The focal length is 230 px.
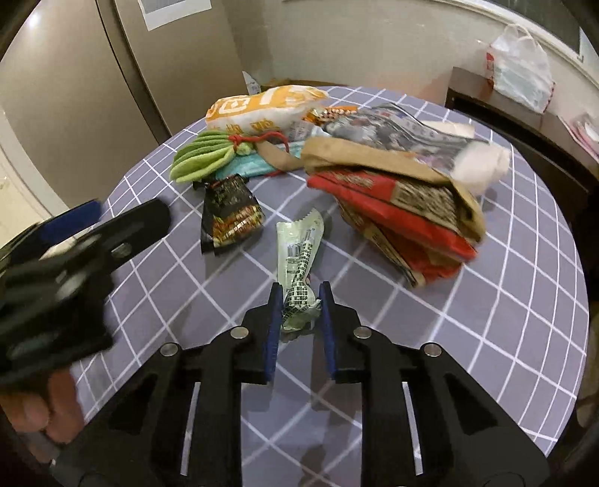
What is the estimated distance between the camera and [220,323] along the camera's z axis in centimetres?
12.7

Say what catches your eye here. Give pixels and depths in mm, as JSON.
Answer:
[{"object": "purple checked cloth", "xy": [486, 299], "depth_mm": 106}, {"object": "pale green wrapper", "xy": [300, 251], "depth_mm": 134}, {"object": "black snack packet", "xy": [227, 214], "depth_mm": 150}]

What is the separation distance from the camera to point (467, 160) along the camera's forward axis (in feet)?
0.40

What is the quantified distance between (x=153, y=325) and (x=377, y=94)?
0.36 metres

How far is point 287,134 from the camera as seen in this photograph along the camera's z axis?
187mm

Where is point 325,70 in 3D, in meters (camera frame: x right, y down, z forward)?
(0.132, -0.851, 1.011)

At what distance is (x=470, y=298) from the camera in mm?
110

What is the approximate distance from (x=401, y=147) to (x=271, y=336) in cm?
14.8

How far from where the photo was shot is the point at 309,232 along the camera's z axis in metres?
0.14

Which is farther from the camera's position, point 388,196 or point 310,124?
point 310,124

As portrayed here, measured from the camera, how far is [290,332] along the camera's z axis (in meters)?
0.12

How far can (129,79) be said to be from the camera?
0.48 metres

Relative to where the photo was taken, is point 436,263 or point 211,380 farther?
point 436,263

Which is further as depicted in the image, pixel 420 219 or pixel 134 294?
pixel 134 294

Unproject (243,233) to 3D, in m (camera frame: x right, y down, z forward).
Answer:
(-0.037, 0.002, 0.147)

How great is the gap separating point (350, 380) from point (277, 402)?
0.06 metres

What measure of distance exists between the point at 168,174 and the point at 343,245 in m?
0.21

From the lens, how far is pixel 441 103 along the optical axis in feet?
2.56
